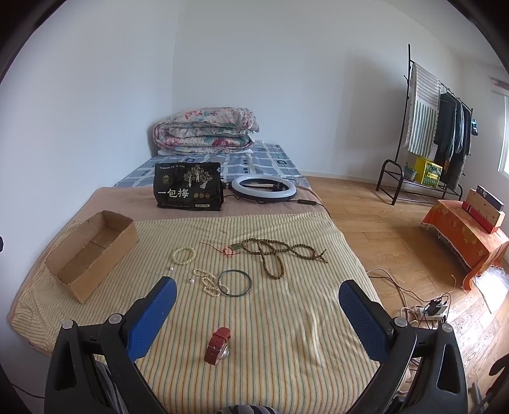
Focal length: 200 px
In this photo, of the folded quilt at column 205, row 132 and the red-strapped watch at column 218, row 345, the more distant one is the folded quilt.
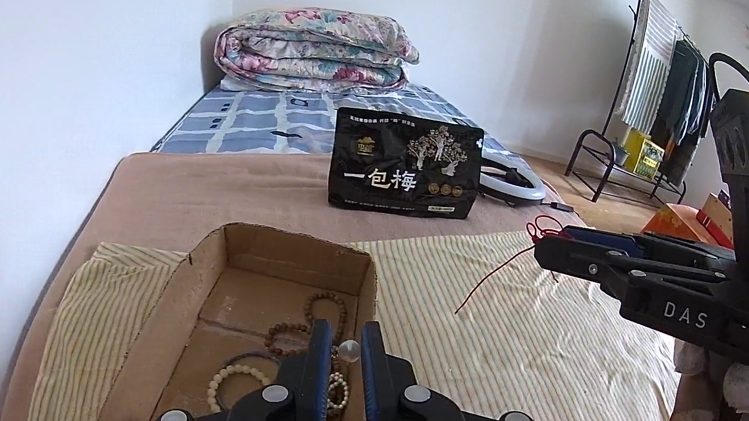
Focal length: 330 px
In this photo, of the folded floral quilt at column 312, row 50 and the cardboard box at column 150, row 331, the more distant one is the folded floral quilt.
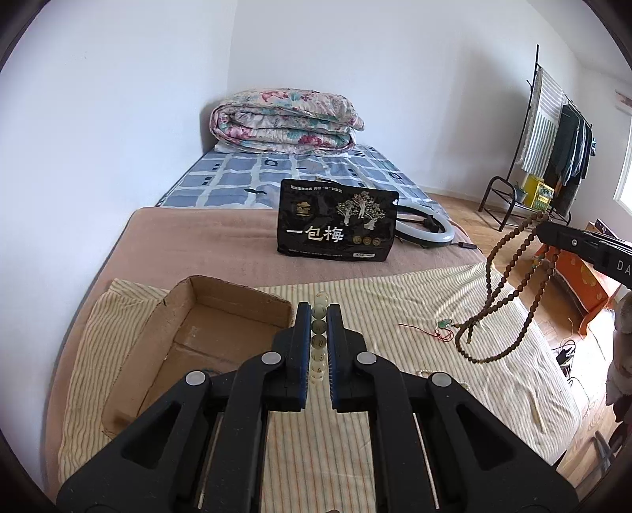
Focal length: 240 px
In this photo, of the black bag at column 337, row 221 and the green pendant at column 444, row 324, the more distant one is the black bag.
